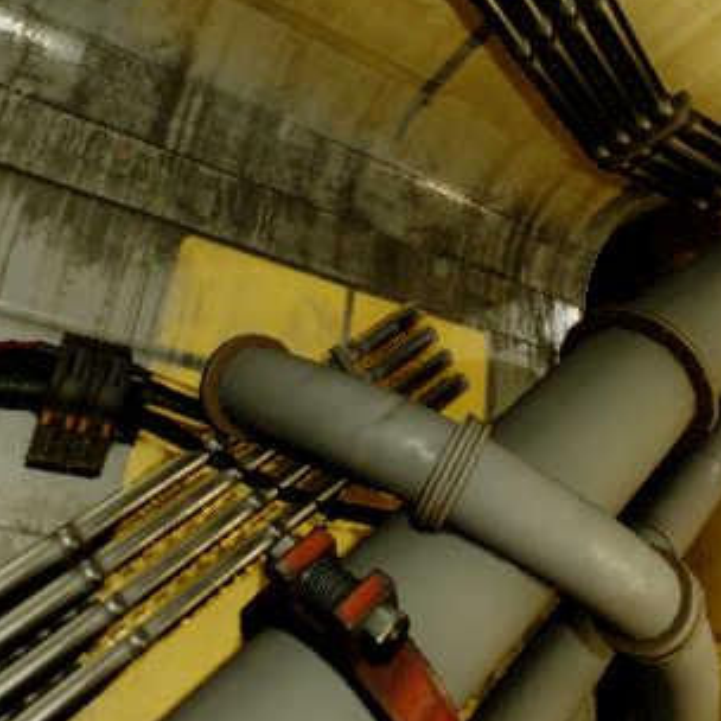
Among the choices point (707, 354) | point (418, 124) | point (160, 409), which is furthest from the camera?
point (418, 124)

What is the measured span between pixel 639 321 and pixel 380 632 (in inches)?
61.9

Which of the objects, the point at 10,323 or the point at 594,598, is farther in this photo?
the point at 10,323

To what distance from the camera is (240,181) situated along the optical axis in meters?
2.86

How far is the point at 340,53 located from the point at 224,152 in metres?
0.56

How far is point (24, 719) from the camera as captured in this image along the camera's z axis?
6.72 ft

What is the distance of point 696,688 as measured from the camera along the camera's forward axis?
226 centimetres

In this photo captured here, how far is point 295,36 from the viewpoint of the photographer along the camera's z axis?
8.80 ft

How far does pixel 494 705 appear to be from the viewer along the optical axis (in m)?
2.38

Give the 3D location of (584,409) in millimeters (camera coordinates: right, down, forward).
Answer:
(730, 151, 2386)

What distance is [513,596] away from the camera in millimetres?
2024

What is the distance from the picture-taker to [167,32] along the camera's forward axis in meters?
2.67

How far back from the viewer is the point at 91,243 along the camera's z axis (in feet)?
8.33

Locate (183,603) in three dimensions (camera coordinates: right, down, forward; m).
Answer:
(-0.48, 0.68, 2.28)

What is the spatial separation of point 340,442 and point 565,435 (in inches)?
29.2

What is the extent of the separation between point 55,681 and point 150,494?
0.51m

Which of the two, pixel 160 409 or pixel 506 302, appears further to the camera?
pixel 506 302

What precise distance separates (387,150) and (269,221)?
593 mm

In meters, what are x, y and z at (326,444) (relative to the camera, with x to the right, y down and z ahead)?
(-0.08, 0.22, 2.05)

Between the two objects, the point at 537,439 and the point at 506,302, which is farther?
the point at 506,302

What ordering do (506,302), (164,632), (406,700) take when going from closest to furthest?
(406,700), (164,632), (506,302)

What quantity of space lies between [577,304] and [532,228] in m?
0.44

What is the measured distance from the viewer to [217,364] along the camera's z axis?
2301 mm
